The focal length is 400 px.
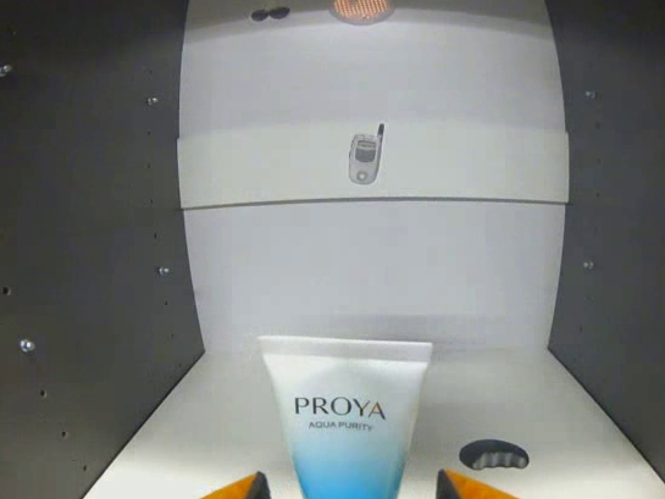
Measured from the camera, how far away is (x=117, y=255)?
25.8 centimetres

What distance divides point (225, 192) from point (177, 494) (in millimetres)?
281

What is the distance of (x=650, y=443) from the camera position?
0.152 m

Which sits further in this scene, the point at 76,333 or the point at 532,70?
the point at 532,70

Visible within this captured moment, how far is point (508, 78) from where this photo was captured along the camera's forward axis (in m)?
0.307

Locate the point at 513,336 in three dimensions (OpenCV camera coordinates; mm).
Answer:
(171, 89, 342)

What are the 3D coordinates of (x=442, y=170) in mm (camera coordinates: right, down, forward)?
(92, -80, 328)

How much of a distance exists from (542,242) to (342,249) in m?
0.180

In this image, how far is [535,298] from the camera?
0.333 m

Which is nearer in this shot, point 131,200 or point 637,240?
point 637,240

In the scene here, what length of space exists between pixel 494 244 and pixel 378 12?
0.273 metres

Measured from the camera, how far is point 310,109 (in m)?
0.334

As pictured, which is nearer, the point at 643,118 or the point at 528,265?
the point at 643,118

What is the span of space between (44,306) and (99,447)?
0.109 metres

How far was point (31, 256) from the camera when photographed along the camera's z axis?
0.172 meters

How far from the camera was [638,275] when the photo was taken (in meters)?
0.199

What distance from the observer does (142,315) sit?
11.10 inches

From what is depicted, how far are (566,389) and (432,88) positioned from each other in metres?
0.311

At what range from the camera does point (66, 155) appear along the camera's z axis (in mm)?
201

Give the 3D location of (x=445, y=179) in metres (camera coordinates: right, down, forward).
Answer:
(0.095, -0.071, 0.329)

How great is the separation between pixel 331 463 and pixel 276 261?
259 millimetres
